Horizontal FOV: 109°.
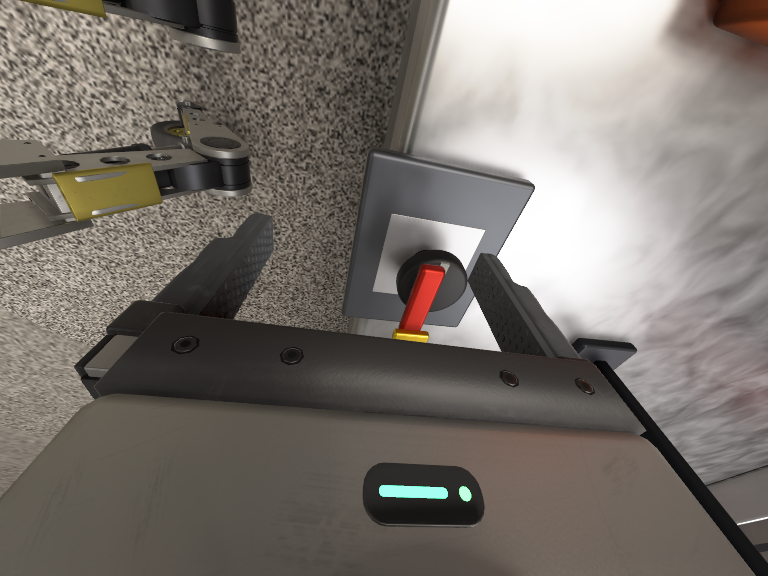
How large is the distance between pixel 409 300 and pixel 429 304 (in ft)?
0.044

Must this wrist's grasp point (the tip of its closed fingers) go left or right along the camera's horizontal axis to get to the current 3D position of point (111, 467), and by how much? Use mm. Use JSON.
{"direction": "left", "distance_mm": 34}

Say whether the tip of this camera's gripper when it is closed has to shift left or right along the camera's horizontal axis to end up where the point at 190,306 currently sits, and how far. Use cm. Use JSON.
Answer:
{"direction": "left", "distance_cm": 5.3}

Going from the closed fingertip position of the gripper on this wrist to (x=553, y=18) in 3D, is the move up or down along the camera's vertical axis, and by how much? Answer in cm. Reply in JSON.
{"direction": "up", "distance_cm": 12.3}

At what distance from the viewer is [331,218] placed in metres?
1.130

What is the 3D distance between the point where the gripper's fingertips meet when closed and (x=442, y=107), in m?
0.100

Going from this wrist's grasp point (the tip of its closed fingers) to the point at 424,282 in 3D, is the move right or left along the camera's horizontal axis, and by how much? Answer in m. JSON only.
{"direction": "right", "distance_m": 0.028}

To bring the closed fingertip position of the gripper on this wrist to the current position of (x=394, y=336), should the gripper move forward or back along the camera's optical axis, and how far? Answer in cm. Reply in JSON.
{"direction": "forward", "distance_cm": 4.1}

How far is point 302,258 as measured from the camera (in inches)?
49.01

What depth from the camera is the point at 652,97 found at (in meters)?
0.173

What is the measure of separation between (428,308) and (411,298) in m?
0.015

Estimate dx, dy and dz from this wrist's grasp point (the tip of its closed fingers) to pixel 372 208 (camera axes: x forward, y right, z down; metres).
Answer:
(0.042, -0.005, -0.035)

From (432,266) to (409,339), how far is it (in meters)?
0.058

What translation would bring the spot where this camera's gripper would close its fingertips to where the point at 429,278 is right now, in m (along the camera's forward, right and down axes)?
(0.017, 0.030, 0.015)

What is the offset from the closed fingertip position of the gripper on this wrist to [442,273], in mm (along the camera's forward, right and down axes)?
(15, 38, 12)

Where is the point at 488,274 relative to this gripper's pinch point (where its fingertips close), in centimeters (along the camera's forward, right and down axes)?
(-1.1, 5.6, 1.3)

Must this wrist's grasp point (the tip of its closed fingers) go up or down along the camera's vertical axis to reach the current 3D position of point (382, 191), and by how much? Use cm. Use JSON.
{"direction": "up", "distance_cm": 4.5}

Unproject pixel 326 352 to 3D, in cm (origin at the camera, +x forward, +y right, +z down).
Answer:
(6.1, -1.3, 1.4)

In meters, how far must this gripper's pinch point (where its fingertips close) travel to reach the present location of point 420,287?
0.039

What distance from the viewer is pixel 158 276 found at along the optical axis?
1255mm
